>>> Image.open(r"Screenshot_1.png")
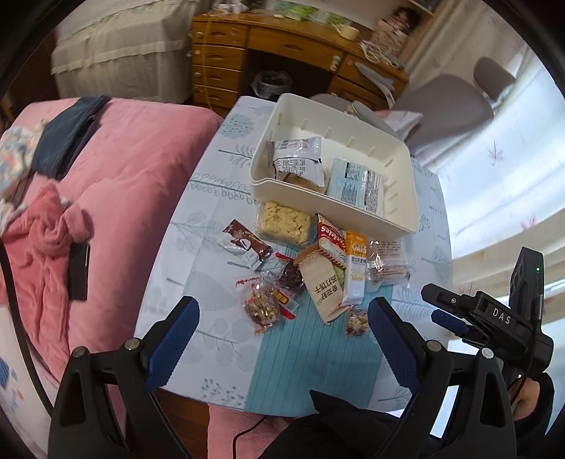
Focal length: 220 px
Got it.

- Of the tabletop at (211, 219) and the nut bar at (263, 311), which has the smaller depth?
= nut bar
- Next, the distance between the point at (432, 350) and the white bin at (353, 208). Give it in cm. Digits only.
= 27.4
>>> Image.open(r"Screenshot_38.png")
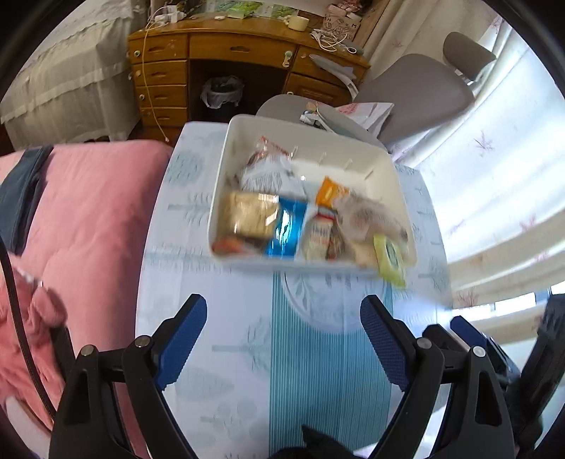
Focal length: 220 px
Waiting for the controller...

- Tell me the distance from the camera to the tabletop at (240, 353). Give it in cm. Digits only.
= 27.1
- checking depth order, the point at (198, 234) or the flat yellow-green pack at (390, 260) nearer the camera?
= flat yellow-green pack at (390, 260)
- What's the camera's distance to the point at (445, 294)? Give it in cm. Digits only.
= 40.3
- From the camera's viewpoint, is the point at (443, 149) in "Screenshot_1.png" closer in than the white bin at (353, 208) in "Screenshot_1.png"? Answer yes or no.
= No
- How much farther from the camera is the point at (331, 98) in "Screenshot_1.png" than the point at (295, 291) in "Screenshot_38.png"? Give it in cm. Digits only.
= 54.7
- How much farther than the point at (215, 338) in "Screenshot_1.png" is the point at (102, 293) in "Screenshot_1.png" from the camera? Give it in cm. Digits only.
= 8.1
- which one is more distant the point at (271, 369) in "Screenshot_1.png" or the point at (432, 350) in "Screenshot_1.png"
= point at (271, 369) in "Screenshot_1.png"
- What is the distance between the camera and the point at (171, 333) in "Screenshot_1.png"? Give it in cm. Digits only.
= 7.9
